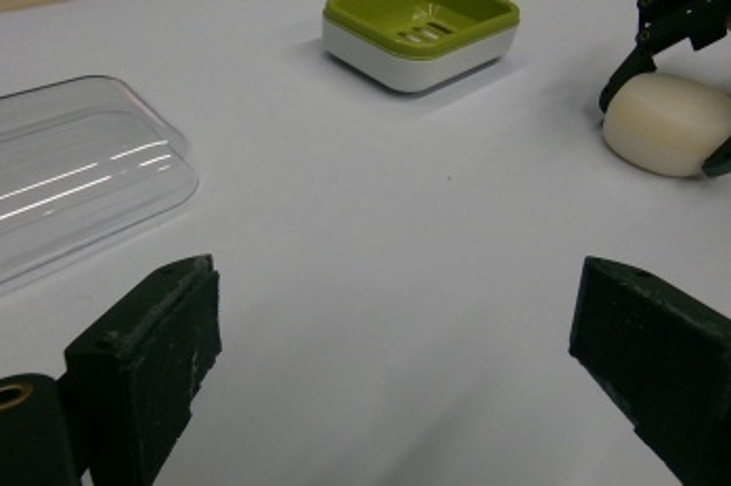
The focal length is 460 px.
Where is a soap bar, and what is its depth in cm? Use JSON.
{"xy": [671, 118], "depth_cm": 25.0}
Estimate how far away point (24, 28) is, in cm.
31.6
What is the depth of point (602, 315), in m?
0.089
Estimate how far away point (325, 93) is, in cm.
29.5
